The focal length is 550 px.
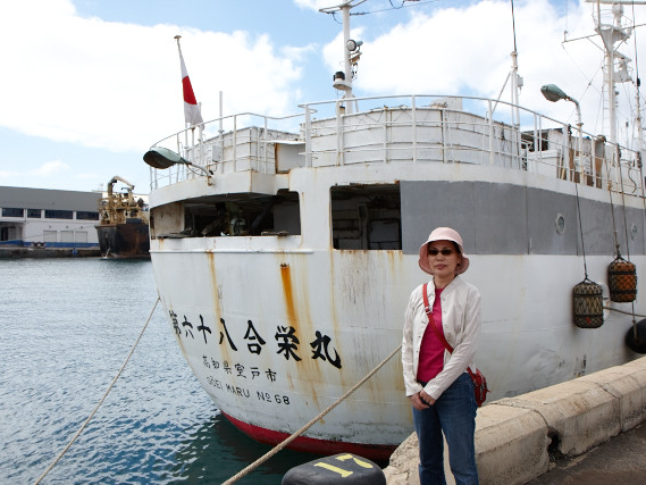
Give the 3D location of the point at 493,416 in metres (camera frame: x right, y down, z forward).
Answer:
(1.41, 1.44, 4.58)

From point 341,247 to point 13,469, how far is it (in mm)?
6297

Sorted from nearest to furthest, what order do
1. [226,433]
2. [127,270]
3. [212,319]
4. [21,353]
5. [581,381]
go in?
[581,381] < [212,319] < [226,433] < [21,353] < [127,270]

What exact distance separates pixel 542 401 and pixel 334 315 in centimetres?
288

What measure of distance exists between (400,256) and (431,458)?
11.1ft

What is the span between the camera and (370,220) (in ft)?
28.8

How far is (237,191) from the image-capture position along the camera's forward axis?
7623mm

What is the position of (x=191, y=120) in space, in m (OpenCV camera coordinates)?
(-2.29, -2.12, 9.69)

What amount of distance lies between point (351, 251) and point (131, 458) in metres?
5.40

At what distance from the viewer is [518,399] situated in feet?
16.8

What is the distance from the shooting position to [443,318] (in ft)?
11.3

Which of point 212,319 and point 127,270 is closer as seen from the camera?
point 212,319

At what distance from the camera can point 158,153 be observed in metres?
7.89

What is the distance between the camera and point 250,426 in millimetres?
8685

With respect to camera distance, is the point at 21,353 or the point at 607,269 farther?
the point at 21,353

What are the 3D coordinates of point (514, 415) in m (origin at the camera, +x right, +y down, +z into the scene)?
(1.58, 1.42, 4.55)

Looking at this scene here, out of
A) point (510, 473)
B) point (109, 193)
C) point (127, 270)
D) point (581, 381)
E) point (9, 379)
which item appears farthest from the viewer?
point (109, 193)

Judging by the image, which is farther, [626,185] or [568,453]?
[626,185]

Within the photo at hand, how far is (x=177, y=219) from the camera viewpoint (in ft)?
30.9

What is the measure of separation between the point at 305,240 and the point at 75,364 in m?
12.1

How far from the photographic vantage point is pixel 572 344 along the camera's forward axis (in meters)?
8.22

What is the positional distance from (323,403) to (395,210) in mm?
3185

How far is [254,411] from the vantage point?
27.4 feet
